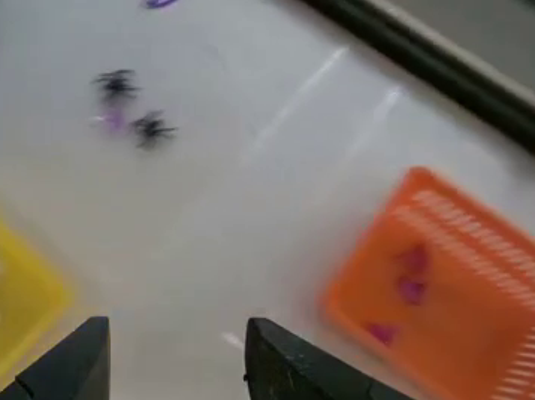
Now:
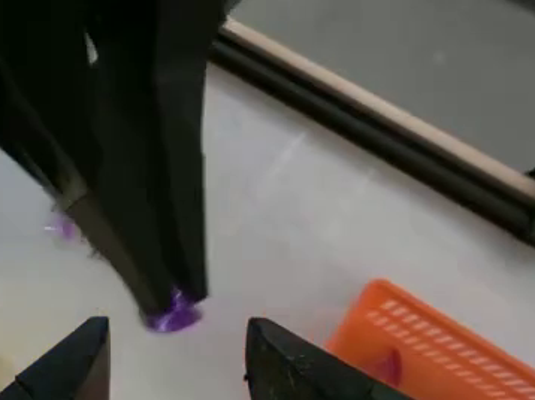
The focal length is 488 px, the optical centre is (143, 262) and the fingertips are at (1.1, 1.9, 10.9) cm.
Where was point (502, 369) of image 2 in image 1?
[523, 253]
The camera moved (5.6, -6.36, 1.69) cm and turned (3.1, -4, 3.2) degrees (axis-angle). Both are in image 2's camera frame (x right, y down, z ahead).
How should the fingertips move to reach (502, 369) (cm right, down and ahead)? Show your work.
In image 1: (523, 253)
Lens distortion: small
Corrected for the turn = (523, 253) rotated by (-3.1, 4, -3.2) degrees = (580, 256)
Disparity in y = 256 - 369 = -113 px
Pixels from centre = 256 - 262 = -6 px
Depth = (focal length * move down - pixels from centre * move ahead) / disparity = (488 * (-6.36) - (-6) * 1.69) / (-113) = (-3103.68 - (-10.14)) / (-113) = -3093.54 / (-113) = 27.4 cm
Right of the camera: about 20.5 cm
Down from the camera: about 6.1 cm
From the fingertips = (right, down, depth) - fingertips = (20.5, 6.1, 27.4) - (1.1, 1.9, 10.9) = (19.4, 4.2, 16.5) cm
If I closed now, would that point be between the fingertips? no
